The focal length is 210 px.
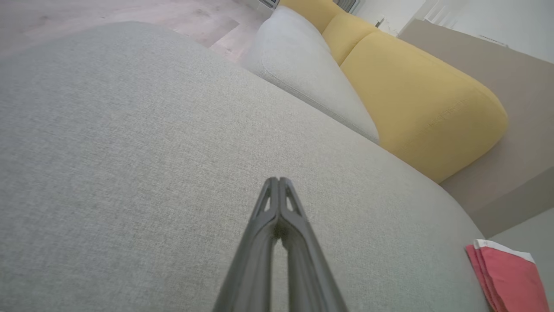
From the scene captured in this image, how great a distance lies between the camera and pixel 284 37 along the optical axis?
3.145 ft

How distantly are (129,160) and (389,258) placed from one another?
319mm

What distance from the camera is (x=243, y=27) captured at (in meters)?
2.12

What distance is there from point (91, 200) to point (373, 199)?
347mm

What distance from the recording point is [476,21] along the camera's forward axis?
1391 millimetres

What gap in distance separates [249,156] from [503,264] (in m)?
0.52

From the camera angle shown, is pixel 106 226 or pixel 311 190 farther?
pixel 311 190

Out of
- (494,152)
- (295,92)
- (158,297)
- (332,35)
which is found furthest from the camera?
(332,35)

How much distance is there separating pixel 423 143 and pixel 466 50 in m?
0.77

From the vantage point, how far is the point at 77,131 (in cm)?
17.1

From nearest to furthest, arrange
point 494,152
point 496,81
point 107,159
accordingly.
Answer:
point 107,159
point 494,152
point 496,81

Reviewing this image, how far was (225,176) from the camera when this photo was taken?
0.718 feet

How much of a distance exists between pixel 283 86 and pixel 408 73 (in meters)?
0.63

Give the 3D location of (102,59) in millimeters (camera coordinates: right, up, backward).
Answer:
(-211, 127, -244)

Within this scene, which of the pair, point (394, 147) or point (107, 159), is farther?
point (394, 147)

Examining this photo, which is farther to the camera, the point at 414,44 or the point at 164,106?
the point at 414,44

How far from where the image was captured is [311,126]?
0.40 meters

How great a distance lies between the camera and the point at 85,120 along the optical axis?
0.18 meters

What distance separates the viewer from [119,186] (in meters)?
0.16

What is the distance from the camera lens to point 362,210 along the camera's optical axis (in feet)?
1.00

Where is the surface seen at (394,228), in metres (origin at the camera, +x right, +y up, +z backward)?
(0.180, -0.098, -0.321)

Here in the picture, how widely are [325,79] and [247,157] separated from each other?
65.9 centimetres

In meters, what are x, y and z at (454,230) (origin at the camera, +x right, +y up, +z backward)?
(0.388, -0.144, -0.449)
